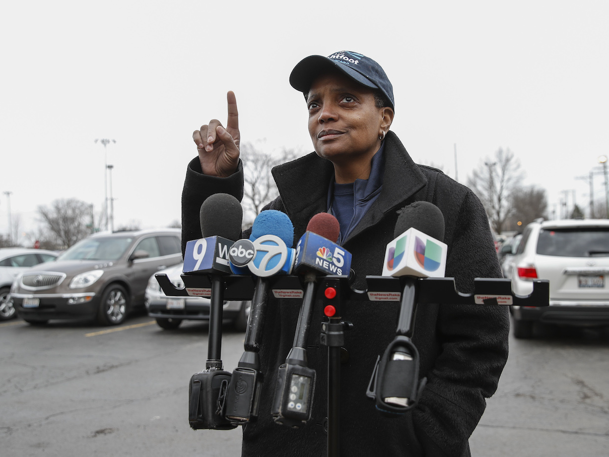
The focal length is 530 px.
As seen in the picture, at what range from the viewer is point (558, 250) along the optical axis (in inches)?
286

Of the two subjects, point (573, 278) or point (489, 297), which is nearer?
point (489, 297)

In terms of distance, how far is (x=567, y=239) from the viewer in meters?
7.29

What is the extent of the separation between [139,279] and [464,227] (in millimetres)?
9753

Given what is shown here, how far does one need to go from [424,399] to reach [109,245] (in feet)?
34.2

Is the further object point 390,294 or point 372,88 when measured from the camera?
point 372,88

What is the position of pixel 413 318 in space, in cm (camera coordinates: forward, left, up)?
(118, -24, -20)

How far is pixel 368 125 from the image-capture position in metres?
1.79

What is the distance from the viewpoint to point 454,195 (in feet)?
5.75

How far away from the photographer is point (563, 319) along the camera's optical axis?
22.9 ft

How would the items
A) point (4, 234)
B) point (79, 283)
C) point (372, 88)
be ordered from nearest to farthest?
point (372, 88) < point (79, 283) < point (4, 234)

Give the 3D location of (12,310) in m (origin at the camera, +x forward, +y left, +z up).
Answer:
(11.69, 6.31, -1.77)

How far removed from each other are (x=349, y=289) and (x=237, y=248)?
294 mm

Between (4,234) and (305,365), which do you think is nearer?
(305,365)

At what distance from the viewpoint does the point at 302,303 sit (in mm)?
1263

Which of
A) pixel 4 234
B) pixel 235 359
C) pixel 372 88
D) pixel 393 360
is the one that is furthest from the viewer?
pixel 4 234

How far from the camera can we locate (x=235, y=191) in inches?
72.5

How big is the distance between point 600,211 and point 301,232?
8183 cm

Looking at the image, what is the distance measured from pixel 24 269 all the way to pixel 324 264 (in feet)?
41.5

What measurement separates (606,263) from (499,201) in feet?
225

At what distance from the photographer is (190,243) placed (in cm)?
144

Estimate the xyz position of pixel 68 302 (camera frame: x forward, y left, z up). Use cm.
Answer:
(966, 422, -131)

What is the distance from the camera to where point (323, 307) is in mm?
1521
